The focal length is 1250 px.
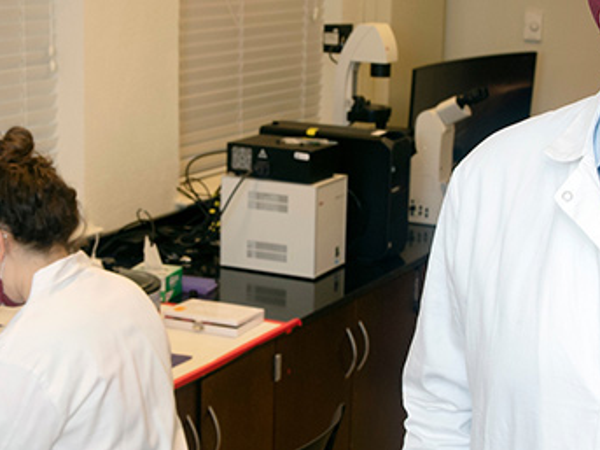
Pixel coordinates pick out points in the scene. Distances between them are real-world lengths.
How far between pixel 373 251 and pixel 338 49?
2.99 feet

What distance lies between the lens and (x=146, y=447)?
87.1 inches

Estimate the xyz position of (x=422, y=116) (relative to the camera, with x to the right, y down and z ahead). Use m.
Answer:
(0.40, -0.35, 4.04)

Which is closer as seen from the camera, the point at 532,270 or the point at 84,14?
the point at 532,270

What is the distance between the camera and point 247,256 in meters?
3.55

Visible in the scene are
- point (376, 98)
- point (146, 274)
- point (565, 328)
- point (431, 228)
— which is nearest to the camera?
point (565, 328)

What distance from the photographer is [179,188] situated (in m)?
4.10

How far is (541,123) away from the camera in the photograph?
4.64 feet

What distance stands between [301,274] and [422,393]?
199 centimetres

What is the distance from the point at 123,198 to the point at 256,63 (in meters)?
0.99

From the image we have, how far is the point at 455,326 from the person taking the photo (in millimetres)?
1454

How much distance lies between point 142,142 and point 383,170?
0.76 m

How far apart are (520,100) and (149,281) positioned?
8.13 ft

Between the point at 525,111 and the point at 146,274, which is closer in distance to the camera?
the point at 146,274

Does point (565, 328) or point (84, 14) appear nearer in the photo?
point (565, 328)

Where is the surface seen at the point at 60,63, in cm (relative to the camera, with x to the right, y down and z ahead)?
(-68, -46, 359)

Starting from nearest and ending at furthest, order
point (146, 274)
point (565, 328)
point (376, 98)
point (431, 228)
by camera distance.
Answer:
point (565, 328), point (146, 274), point (431, 228), point (376, 98)

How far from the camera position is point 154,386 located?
224 centimetres

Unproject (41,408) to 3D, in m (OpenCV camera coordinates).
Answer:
(-0.43, 0.30, 2.07)

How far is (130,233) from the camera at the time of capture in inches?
146

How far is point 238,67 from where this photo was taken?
175 inches

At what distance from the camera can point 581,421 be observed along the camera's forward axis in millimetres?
1255

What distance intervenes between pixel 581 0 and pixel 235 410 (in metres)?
2.98
